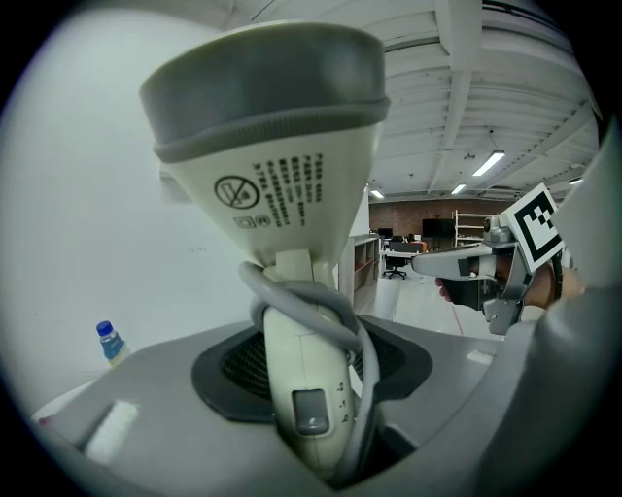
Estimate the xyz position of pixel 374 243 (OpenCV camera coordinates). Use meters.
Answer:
(0.789, -0.047, 1.716)

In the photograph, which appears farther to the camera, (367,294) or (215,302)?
(367,294)

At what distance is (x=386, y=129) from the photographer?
1.856 m

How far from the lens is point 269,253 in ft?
0.260

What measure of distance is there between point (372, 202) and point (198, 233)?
647.9 cm

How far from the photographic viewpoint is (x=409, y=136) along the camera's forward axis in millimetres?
1930

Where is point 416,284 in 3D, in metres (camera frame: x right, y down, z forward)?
(2.766, 0.994, 3.284)

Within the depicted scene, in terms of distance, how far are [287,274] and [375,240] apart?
6.036 feet

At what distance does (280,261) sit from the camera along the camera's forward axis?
0.254 ft

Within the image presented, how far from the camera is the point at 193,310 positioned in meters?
0.389

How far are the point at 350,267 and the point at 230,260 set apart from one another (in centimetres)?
89.8

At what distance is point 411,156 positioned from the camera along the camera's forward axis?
2654mm

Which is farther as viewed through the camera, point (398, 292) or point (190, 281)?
point (398, 292)

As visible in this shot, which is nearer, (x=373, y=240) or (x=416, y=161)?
(x=373, y=240)

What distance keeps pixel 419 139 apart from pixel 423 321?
3180mm

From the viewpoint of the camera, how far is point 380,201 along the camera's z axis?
5.697 meters

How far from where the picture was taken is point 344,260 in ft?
3.846

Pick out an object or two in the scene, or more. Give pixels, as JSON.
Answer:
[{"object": "hair dryer", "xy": [283, 194]}]
